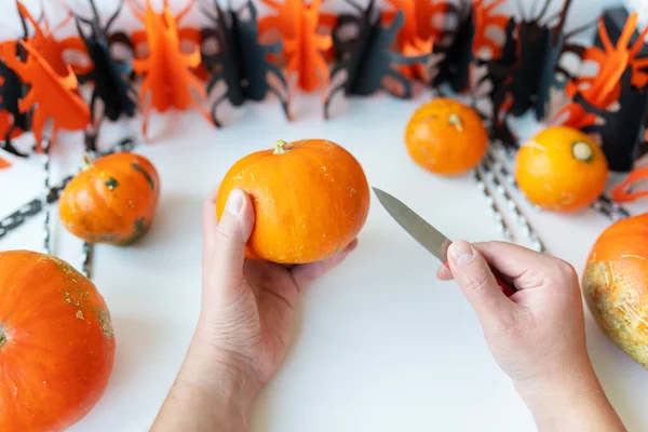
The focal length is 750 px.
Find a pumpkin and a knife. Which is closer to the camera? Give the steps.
Pumpkin: at (300, 200), depth ≈ 49.7 cm
Knife: at (427, 233), depth ≈ 54.9 cm
Depths: 49.7 < 54.9
Closer: pumpkin
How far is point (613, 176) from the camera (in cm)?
70.6
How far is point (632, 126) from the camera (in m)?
0.671
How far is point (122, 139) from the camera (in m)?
0.717
